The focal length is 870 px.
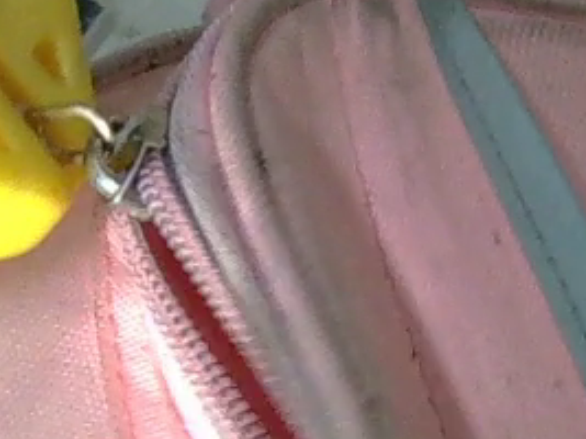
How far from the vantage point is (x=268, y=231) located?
98mm

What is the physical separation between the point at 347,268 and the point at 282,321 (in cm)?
1.4

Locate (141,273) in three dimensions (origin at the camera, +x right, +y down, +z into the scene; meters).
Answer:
(-0.017, 0.006, 0.105)

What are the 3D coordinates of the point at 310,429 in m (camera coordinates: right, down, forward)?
(0.002, 0.022, 0.090)

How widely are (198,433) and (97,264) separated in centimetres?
3.0

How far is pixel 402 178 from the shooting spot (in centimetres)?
12.0

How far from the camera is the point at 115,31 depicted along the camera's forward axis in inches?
12.82

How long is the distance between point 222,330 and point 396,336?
22 mm

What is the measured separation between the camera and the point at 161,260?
0.10 m

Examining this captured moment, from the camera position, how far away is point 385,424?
90 mm

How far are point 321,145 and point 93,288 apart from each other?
3.5 centimetres

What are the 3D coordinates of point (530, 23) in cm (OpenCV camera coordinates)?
(4.3, -3.5, 15.3)

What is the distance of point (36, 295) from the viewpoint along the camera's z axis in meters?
0.12

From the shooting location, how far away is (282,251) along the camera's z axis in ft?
0.32

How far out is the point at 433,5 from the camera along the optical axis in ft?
0.46

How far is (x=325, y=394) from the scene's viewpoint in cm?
9.0

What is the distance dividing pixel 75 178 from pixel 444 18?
6.6cm

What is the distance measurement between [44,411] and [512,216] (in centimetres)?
6.8
